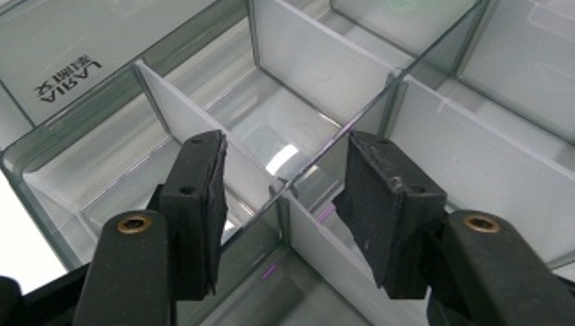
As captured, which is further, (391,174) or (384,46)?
(384,46)

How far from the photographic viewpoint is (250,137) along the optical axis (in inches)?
5.92

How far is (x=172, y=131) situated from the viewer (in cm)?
14.4

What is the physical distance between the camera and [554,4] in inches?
6.39

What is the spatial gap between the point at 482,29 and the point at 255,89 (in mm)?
85

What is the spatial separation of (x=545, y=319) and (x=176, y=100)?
99 mm

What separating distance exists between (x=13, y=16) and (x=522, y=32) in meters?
0.229

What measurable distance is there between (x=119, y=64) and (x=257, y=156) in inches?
3.18

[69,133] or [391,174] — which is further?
[69,133]

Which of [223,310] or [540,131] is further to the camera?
[540,131]

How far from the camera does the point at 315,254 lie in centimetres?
11.0

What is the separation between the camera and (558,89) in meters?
0.133

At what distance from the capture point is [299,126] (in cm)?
15.2

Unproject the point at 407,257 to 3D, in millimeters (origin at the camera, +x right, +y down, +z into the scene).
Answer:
(20, 16, 67)

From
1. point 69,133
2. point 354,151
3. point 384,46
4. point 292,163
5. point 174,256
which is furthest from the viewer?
point 384,46

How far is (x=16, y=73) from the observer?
0.563ft

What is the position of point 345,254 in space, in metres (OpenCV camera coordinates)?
(0.013, 0.020, 0.086)

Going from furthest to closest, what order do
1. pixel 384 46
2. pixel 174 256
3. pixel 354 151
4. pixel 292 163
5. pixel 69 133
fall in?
pixel 384 46 → pixel 292 163 → pixel 69 133 → pixel 354 151 → pixel 174 256

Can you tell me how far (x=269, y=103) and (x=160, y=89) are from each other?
0.171ft

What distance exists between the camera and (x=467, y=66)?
152 millimetres

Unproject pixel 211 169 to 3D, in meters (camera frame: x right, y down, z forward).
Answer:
(-0.015, 0.001, 0.075)

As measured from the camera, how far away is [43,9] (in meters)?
0.192

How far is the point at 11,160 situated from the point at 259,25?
0.307ft
